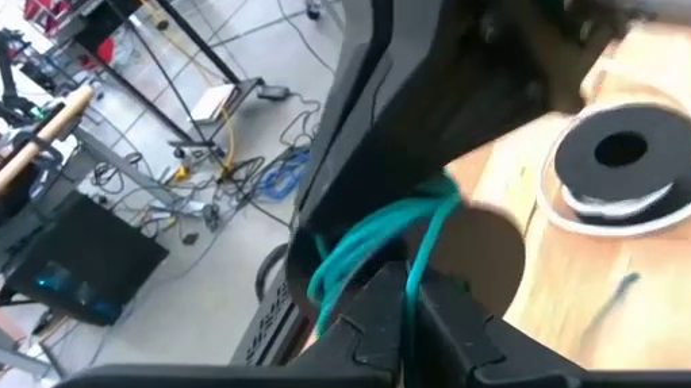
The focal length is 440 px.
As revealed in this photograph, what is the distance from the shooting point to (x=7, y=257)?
6.570 feet

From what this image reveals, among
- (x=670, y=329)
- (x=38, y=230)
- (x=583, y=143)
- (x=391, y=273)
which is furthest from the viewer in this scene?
(x=38, y=230)

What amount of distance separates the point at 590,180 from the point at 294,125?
2.18 metres

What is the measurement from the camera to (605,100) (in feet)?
0.96

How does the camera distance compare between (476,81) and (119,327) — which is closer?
(476,81)

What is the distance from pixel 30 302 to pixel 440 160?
2.55m

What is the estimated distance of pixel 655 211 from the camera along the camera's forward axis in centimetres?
21.8

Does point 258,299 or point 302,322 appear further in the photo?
point 258,299

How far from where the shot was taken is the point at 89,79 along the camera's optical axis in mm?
2552

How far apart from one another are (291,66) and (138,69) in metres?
1.23

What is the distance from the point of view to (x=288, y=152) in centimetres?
216.1

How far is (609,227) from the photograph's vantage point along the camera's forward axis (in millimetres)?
230

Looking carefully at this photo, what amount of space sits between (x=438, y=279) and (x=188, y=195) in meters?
2.61

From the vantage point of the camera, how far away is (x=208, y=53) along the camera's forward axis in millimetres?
2778

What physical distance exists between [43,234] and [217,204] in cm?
74.2

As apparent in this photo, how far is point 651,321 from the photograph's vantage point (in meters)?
0.20

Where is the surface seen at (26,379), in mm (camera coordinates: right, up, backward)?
(-1631, -950, -2281)

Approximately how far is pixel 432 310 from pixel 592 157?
200mm

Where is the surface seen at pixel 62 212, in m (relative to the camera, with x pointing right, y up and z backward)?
(-1.259, -0.086, -2.004)

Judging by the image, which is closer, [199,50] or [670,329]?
[670,329]

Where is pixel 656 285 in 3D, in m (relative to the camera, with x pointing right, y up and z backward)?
(0.152, -0.045, -0.204)

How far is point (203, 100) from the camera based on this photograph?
9.413 feet

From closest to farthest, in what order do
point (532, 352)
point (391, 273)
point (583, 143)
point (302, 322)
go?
point (532, 352) → point (391, 273) → point (583, 143) → point (302, 322)
